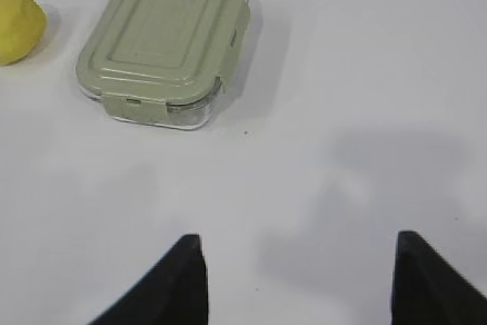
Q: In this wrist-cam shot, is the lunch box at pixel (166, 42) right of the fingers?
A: No
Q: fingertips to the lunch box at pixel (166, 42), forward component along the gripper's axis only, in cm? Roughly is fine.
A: The lunch box at pixel (166, 42) is 30 centimetres ahead.
